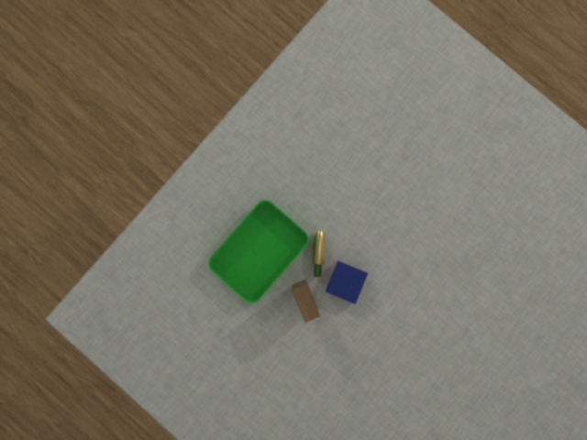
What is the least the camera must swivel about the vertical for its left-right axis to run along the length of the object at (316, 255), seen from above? 86 degrees
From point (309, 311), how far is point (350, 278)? 68 mm
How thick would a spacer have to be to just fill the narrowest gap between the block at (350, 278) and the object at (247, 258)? 39 mm
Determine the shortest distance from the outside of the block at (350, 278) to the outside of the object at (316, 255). 11 mm
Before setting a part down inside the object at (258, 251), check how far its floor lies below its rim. 17 mm
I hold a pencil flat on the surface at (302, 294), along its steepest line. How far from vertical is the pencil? 90 degrees
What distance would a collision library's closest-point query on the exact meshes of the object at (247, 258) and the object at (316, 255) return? 5 mm
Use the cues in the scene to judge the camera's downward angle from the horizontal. 87 degrees
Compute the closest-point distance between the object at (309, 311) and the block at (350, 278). 16 mm
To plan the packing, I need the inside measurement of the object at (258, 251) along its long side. 96 mm
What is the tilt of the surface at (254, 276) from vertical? 90 degrees
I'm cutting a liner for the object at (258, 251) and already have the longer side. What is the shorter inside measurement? 67 mm
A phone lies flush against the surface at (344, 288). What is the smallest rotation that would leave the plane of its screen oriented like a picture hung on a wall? 90 degrees
